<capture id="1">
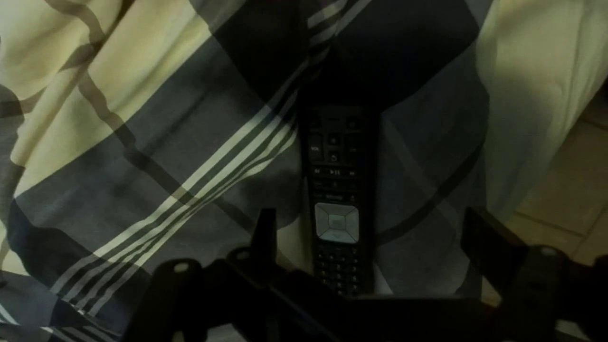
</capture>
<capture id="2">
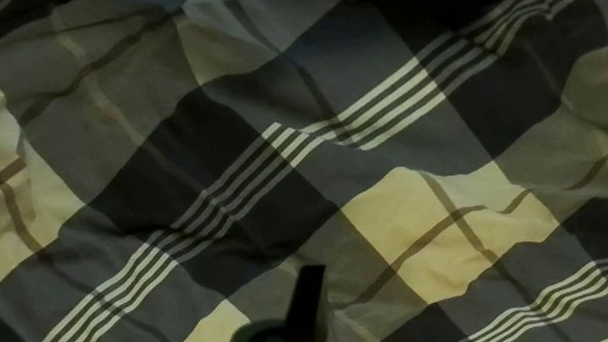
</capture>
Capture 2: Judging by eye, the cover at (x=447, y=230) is 18.7 in from the camera.
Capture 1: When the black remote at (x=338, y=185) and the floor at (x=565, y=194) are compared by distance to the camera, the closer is the black remote.
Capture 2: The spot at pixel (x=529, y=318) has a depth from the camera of 19.9 in.
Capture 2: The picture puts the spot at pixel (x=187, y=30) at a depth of 16.8 in.
